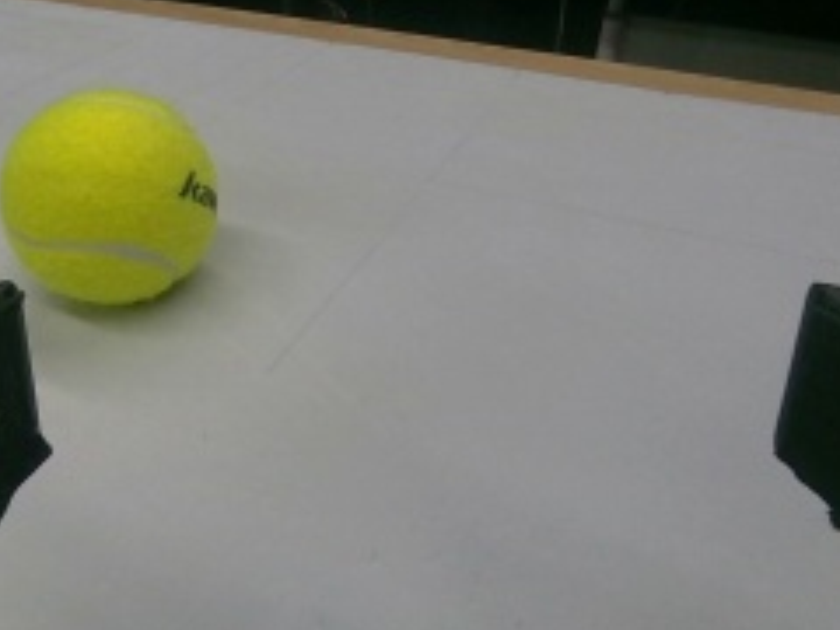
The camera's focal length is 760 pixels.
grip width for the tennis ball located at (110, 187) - 6.0 cm
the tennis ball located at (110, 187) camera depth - 20.8 cm
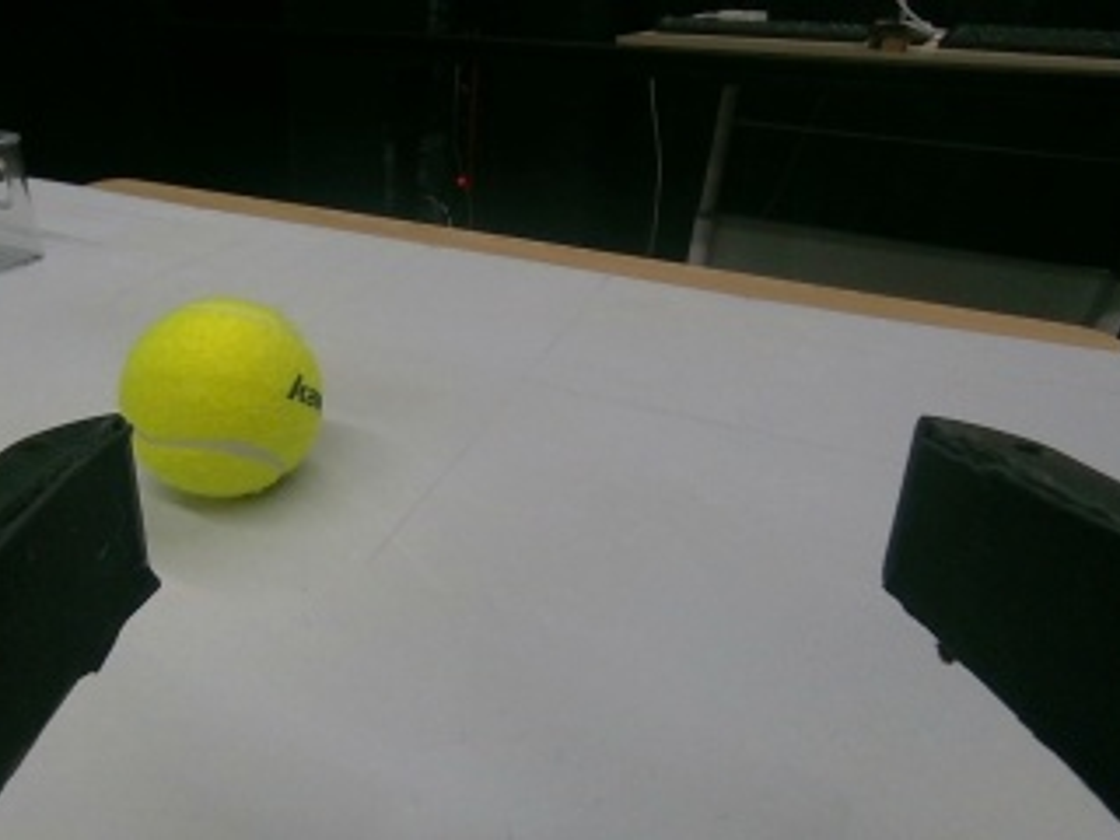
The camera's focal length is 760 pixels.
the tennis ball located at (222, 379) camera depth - 22.5 cm
